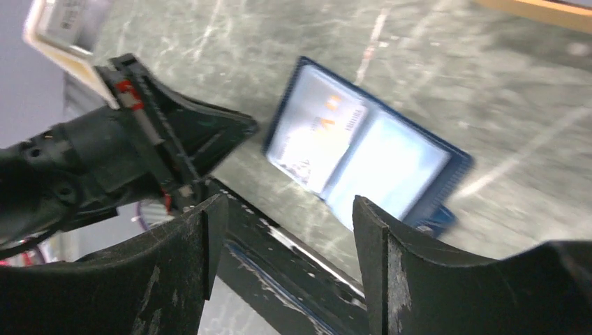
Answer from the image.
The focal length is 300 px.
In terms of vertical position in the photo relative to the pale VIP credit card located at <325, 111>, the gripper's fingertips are further down.
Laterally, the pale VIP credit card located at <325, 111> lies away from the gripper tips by 25 millimetres right.
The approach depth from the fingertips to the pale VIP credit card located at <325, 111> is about 111 millimetres.
